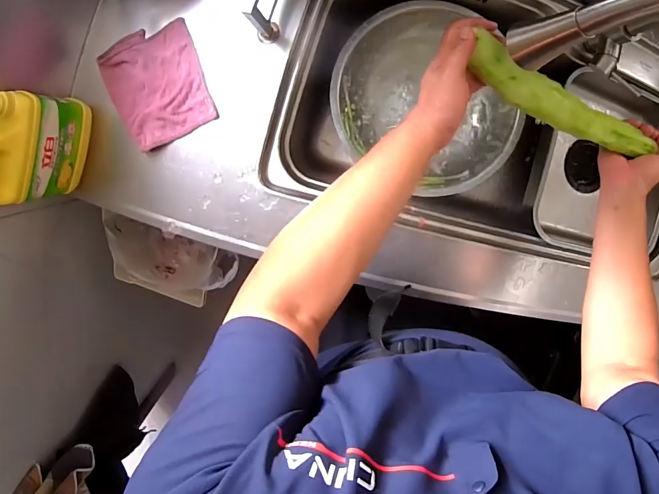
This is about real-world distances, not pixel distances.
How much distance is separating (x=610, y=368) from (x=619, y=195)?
8.44 inches

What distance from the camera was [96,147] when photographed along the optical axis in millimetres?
583

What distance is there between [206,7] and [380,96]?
0.328 m

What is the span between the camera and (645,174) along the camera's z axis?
395 millimetres

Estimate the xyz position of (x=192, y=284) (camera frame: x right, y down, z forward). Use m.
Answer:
(-0.278, 0.082, 0.800)

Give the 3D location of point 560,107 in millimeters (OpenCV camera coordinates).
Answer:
(258, -154, 391)

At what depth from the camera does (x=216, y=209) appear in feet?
1.948

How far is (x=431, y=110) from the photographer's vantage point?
0.378 meters

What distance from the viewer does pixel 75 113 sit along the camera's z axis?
0.512 meters

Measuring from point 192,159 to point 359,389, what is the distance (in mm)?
429

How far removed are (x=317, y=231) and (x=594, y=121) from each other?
0.358m

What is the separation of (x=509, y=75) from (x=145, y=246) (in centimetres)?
72.8

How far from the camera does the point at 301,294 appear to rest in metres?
0.372

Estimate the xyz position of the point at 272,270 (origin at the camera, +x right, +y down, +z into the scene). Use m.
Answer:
(-0.052, 0.022, 0.371)

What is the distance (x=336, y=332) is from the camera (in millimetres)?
720

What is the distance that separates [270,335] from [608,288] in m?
0.368

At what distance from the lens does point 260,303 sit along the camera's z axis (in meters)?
0.359

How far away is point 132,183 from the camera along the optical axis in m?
0.590
